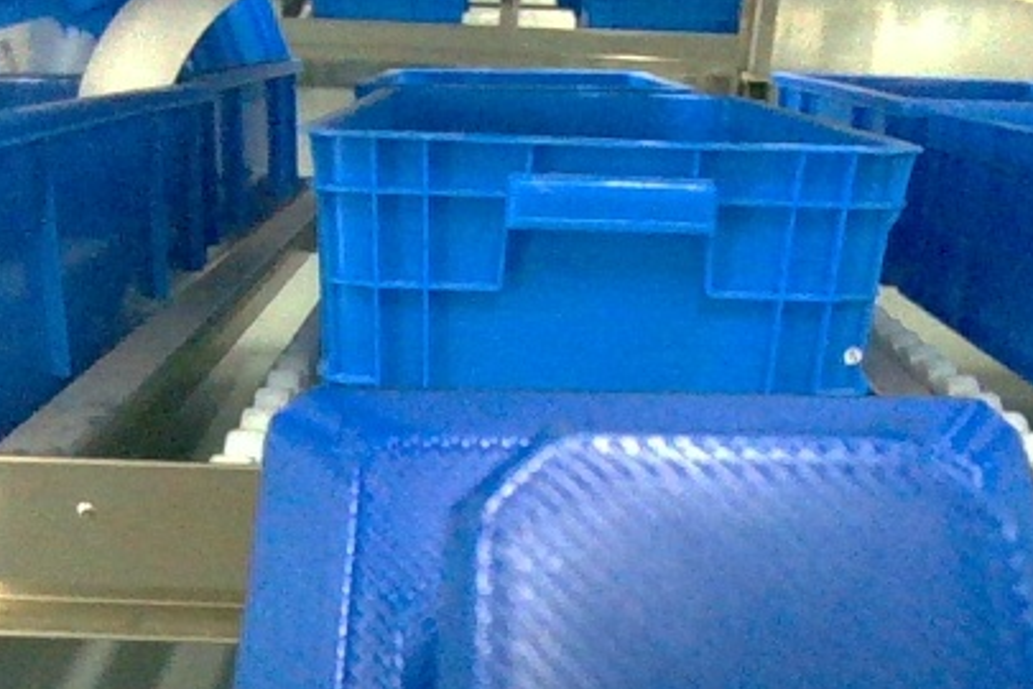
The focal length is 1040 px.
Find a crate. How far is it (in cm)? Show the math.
Position in the image: (600, 241)
Endpoints: (323, 235), (882, 243)
Size in the image = √((882 − 323)² + (243 − 235)²) = 559 px
Actual size ≈ 28.8 cm
Depth = focal length × actual size ÷ size in the image = 1040 × 28.8 ÷ 559 = 53.6 cm
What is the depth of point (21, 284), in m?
0.550
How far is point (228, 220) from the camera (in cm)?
102.0
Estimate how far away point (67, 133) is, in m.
0.589
